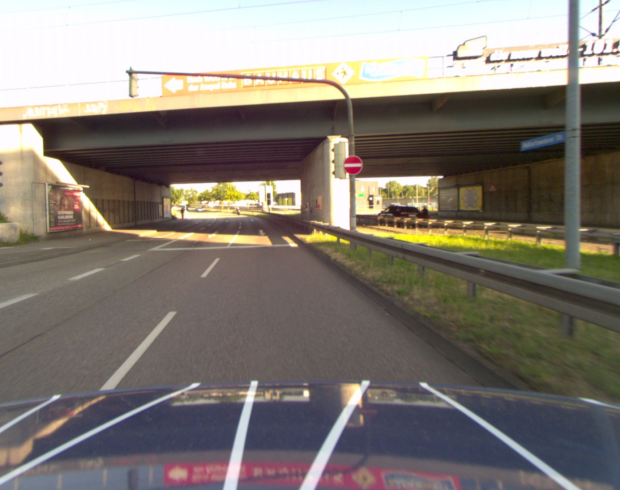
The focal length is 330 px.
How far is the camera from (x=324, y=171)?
16366 millimetres

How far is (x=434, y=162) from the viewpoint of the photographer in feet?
96.3

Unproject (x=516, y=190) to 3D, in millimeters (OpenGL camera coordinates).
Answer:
(17568, 5000, -32184)

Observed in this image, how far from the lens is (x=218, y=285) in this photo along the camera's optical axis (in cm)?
731

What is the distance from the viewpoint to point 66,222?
17.4 metres

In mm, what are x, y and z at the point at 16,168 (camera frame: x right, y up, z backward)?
(-14991, 3818, -14230)

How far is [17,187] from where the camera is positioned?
14.4m

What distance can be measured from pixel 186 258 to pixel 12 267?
559 cm

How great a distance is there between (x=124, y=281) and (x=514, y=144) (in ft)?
76.0

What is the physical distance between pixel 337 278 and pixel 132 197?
26985 millimetres

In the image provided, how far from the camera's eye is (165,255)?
1243 cm

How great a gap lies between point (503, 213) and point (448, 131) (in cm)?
2020

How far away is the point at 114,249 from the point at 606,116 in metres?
23.6

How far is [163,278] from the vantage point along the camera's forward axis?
8100 millimetres

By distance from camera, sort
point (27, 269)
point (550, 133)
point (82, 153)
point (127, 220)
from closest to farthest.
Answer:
point (27, 269)
point (82, 153)
point (550, 133)
point (127, 220)

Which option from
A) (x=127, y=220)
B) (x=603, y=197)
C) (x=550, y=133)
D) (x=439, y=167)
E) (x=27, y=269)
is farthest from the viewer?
(x=439, y=167)

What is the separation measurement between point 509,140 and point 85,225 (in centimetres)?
2639

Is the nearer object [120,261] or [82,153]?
[120,261]

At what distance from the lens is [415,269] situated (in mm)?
5405

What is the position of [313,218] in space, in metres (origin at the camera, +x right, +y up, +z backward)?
(0.02, 1.59, -19.62)

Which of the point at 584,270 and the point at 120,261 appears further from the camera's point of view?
the point at 120,261

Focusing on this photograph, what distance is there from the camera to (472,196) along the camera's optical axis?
37.8 m

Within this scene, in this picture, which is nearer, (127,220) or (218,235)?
(218,235)
